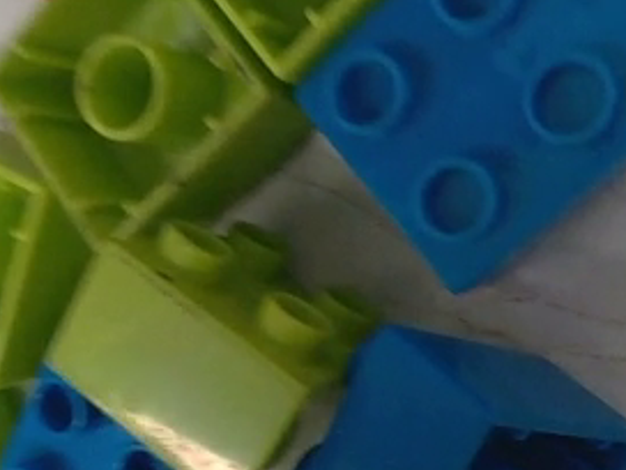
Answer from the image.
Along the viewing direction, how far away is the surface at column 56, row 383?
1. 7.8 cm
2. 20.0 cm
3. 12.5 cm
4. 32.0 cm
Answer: 3. 12.5 cm
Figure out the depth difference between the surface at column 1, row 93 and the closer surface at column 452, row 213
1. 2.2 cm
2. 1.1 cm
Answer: 1. 2.2 cm
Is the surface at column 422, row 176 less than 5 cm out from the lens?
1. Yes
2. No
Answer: 2. No
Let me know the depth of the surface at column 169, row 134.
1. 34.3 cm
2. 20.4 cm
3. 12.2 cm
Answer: 3. 12.2 cm
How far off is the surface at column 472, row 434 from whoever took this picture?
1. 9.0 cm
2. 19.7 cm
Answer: 1. 9.0 cm
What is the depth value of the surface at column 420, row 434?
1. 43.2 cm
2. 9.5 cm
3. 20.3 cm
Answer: 2. 9.5 cm
